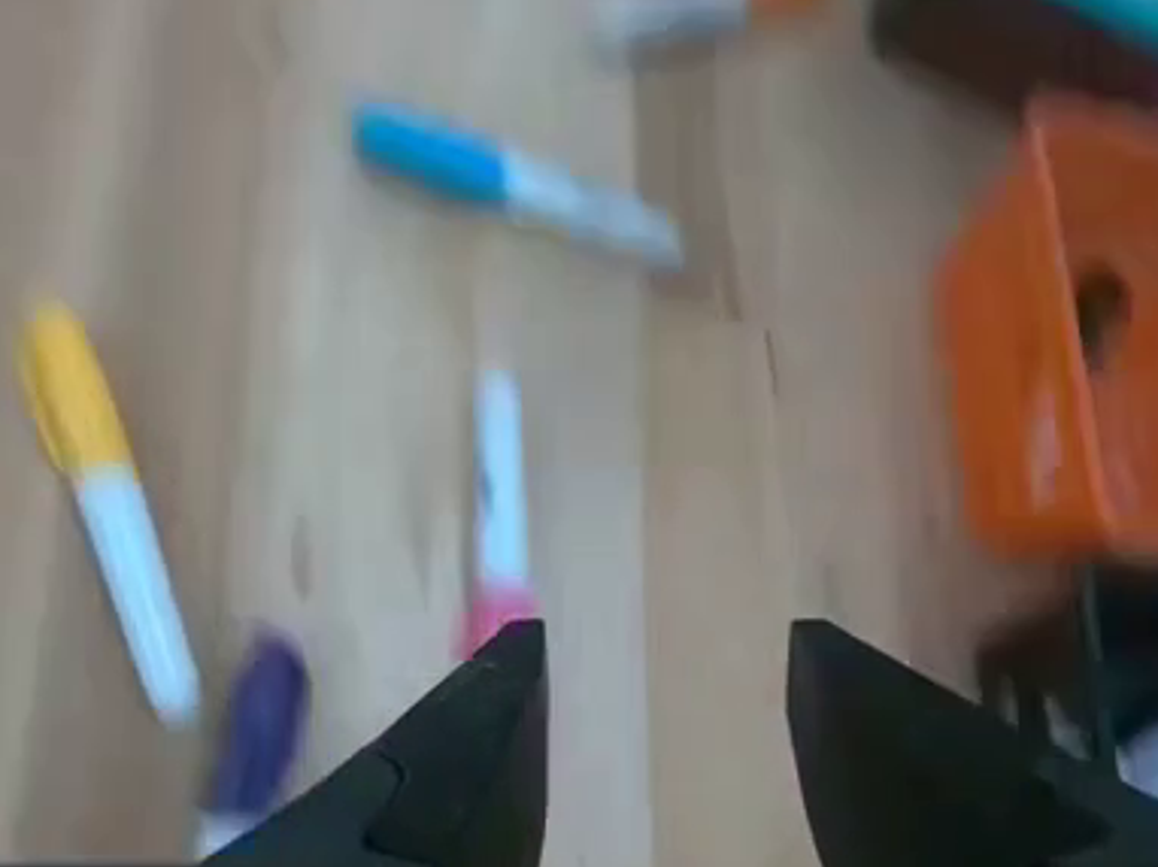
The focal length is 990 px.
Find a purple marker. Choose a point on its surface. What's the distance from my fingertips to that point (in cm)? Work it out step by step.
Where the fingertips would meet: at (668, 652), depth ≈ 10.9 cm
Purple marker: at (271, 689), depth ≈ 19.9 cm
Forward = object depth - fingertip depth = 19.9 - 10.9 = 9.0 cm
Right of the fingertips ≈ -7.2 cm
Down from the fingertips ≈ 2.3 cm
Distance = sqrt(forward^2 + right^2 + down^2) = sqrt(9.0^2 + (-7.2)^2 + 2.3^2) = 11.8 cm
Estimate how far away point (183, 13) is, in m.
0.238
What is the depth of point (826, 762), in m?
0.092
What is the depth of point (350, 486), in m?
0.222
